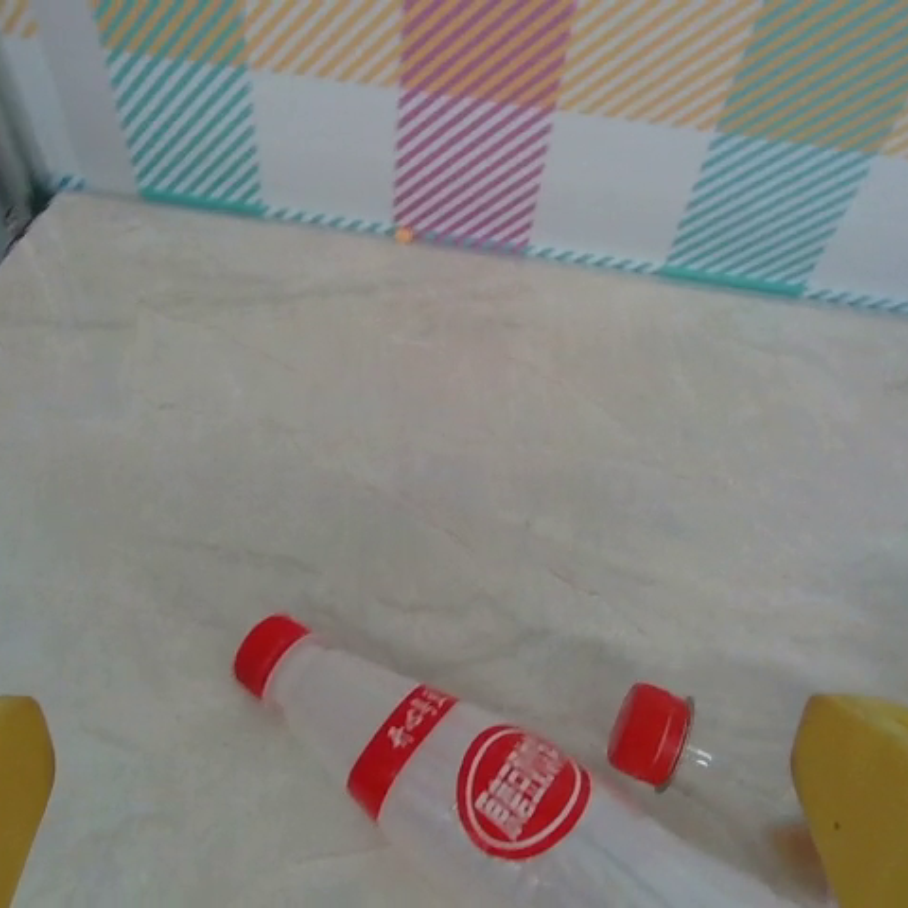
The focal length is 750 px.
gripper right or left of the white bottle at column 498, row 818?
=> left
so is the red cap at column 277, row 632 more than 300 millimetres from the fingertips in a straight line or what?
=> no
relative to the white bottle, is the red cap at column 277, row 632 down or up in the photo
=> up
